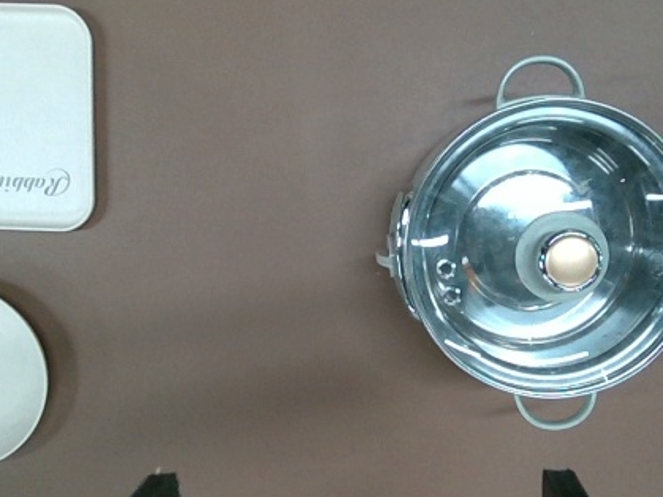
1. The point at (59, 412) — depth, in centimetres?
approx. 68.5 centimetres
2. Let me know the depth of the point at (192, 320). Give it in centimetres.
approx. 65.5 centimetres
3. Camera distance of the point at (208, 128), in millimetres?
approx. 633 millimetres
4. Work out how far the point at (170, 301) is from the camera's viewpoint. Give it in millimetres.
approx. 656 millimetres
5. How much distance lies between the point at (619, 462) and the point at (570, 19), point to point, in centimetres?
approx. 45.8 centimetres
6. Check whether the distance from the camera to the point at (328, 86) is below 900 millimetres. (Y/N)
Y
